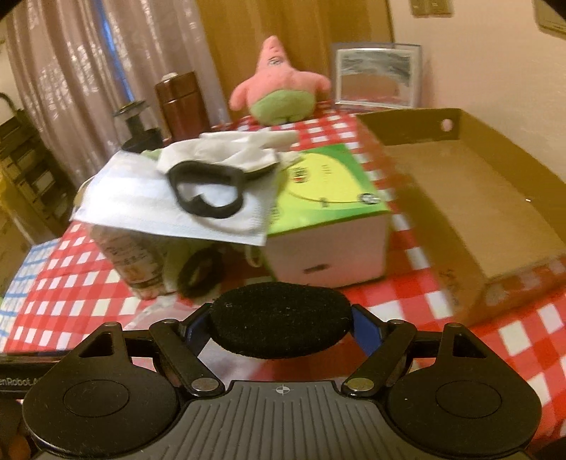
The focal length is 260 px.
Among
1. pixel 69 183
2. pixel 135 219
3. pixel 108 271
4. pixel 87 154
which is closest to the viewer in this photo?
pixel 135 219

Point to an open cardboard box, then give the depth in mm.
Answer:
(471,191), 283 mm

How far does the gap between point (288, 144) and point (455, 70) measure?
1.287ft

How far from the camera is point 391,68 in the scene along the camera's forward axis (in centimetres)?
45.0

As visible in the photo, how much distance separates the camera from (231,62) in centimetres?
58.9

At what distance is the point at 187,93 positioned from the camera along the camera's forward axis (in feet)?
1.735

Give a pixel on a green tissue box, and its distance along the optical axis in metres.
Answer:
(329, 212), 0.181 metres

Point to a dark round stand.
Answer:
(136, 124)

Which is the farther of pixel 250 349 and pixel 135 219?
pixel 135 219

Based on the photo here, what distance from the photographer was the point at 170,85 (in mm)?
504

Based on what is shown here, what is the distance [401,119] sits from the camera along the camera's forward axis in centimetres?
37.3

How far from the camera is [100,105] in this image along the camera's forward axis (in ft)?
4.300

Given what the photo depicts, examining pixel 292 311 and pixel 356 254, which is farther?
pixel 356 254

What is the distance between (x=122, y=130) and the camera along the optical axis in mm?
581

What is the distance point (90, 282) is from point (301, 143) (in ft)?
1.453

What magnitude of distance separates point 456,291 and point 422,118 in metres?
0.337

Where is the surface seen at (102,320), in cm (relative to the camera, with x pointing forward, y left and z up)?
(26.4, 22.3, -9.3)

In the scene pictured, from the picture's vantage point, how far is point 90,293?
303 mm

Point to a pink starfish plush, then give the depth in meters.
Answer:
(279, 85), 0.508 meters

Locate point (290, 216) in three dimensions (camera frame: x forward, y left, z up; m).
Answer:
(0.186, -0.006, 0.021)

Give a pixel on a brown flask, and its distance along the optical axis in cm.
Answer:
(184, 103), 53.9 cm

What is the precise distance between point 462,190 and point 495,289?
0.204 m
